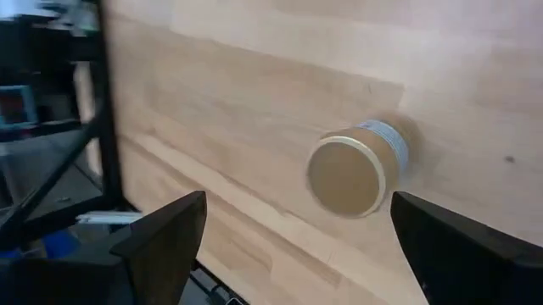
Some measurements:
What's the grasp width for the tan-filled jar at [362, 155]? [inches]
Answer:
2.2 inches
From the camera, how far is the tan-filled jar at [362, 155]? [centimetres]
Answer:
16.6 centimetres
